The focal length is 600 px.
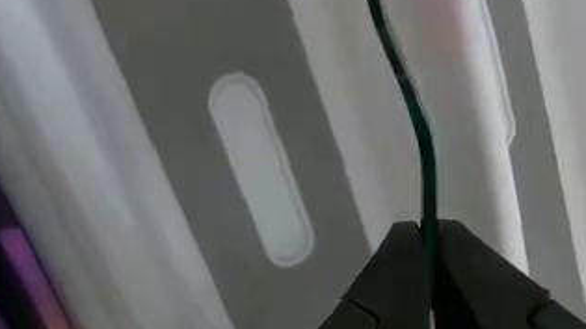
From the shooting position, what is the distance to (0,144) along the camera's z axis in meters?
0.11

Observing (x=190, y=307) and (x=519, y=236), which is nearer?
(x=190, y=307)

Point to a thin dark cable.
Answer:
(386,30)

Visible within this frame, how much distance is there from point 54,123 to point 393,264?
0.210 feet

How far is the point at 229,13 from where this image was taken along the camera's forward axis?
118 mm

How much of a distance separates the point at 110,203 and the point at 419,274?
6.1 centimetres

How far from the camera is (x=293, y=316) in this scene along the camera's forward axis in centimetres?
13.5

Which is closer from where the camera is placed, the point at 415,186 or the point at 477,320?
the point at 477,320

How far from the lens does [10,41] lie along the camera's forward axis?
0.10 m

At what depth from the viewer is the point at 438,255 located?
90mm

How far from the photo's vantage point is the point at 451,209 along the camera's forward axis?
0.15 meters

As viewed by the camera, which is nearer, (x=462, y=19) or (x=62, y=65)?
(x=62, y=65)

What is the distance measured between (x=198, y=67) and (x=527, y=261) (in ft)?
0.34

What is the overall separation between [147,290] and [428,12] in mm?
84

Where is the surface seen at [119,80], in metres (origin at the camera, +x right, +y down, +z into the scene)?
(-0.031, -0.015, 0.113)

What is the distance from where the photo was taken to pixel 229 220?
0.413 feet

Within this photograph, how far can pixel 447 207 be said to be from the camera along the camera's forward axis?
0.14 m

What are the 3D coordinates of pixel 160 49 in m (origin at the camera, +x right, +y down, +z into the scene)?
(-0.024, -0.021, 0.115)
